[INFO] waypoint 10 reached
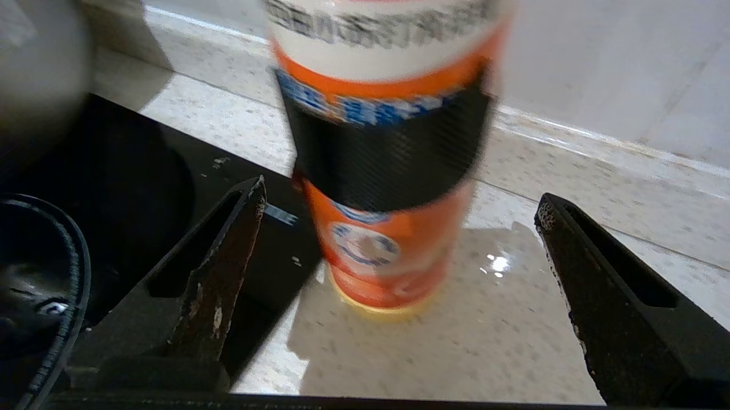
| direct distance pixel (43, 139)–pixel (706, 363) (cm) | 29.7 |
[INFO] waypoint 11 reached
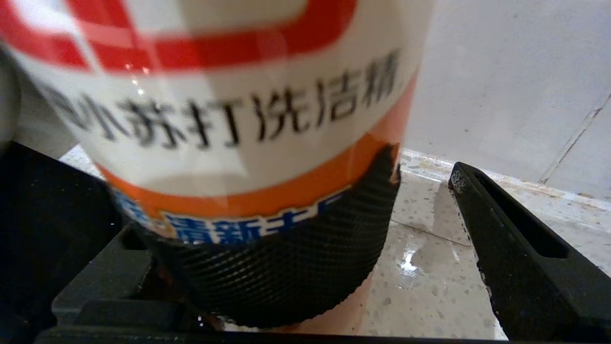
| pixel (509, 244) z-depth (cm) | 9.6 |
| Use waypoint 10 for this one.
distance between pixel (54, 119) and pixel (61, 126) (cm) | 0.8 |
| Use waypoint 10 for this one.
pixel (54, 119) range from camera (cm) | 21.5 |
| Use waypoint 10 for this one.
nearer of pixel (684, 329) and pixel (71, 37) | pixel (684, 329) |
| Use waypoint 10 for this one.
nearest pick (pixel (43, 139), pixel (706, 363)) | pixel (706, 363) |
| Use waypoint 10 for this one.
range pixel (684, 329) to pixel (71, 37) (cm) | 30.2 |
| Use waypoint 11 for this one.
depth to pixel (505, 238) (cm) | 9.7 |
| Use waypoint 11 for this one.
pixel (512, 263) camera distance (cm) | 9.3 |
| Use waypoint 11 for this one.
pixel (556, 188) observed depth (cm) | 15.3 |
